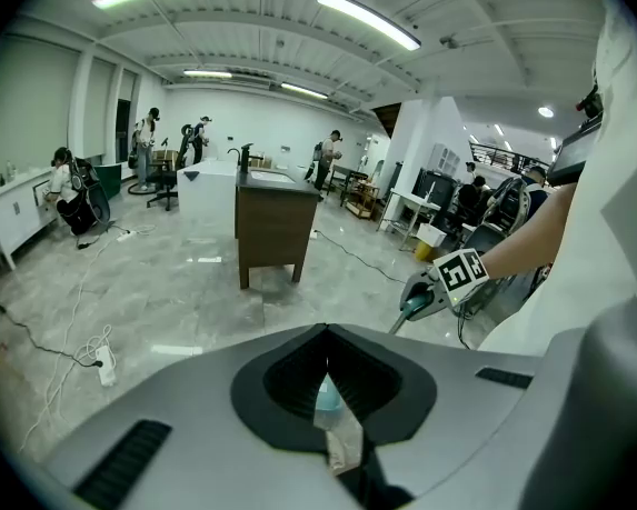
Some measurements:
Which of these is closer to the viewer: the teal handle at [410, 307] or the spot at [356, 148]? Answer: The teal handle at [410, 307].
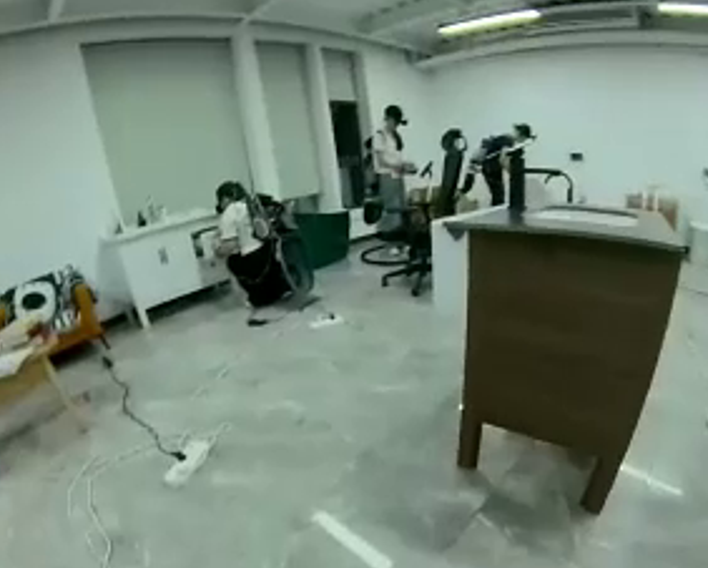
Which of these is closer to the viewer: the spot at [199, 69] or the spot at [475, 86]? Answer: The spot at [199, 69].
